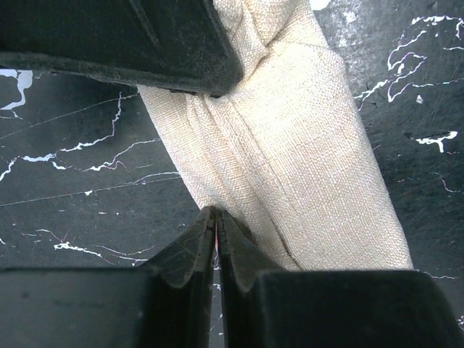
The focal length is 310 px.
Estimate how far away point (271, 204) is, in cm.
13.2
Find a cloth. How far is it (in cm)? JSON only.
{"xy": [267, 145], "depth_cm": 12.6}
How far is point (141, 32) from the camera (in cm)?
8.9
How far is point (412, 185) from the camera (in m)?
0.140
